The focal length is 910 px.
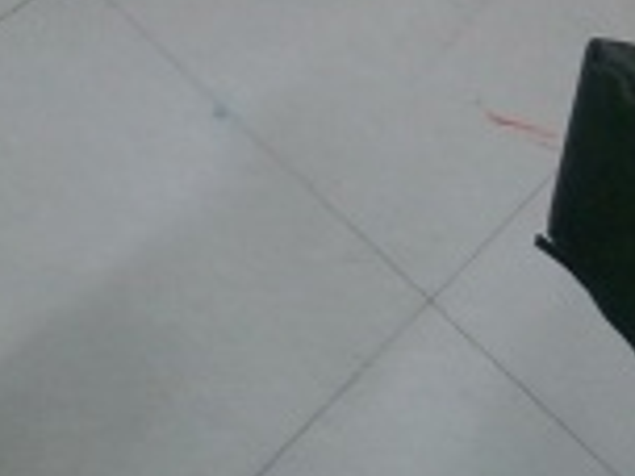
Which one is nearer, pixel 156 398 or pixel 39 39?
pixel 156 398

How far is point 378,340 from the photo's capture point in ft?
0.500

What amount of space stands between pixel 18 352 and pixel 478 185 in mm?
86

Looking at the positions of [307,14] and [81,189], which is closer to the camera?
[81,189]

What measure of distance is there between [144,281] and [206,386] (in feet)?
0.065

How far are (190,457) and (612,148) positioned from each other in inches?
2.96

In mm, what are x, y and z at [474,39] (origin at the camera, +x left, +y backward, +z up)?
(-30, -185, 40)

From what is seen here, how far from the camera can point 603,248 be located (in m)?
0.101

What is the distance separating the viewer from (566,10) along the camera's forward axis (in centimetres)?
19.4

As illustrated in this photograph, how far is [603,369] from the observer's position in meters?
0.160

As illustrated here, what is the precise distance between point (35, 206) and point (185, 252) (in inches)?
1.05

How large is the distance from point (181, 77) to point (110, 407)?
0.063 metres

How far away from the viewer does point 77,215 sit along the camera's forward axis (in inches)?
5.86

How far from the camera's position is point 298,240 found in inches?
6.17

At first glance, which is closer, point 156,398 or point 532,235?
point 156,398

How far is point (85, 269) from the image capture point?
0.145 meters

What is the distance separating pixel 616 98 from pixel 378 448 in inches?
2.75

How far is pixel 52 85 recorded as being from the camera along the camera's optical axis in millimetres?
158

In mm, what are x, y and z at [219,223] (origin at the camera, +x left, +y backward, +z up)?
(17, -154, 3)

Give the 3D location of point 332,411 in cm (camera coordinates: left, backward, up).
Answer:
(-0.2, -14.5, -2.7)

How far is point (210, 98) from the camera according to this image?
16.5 cm
